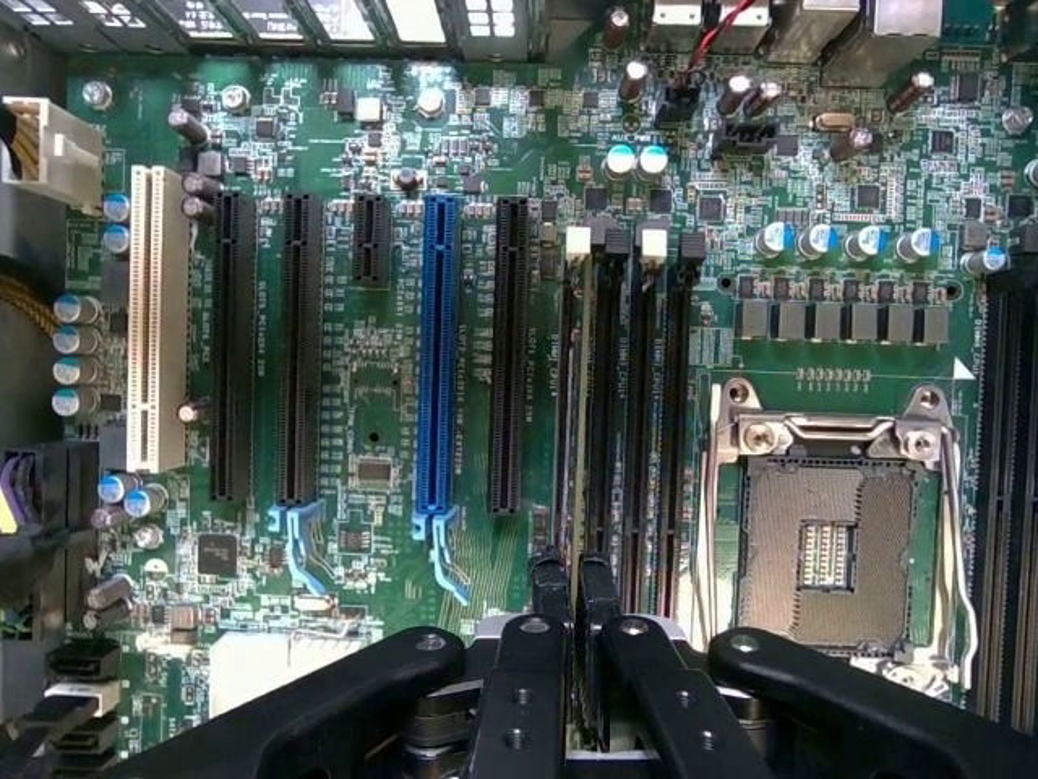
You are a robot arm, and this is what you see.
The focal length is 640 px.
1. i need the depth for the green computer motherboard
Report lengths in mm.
186 mm.
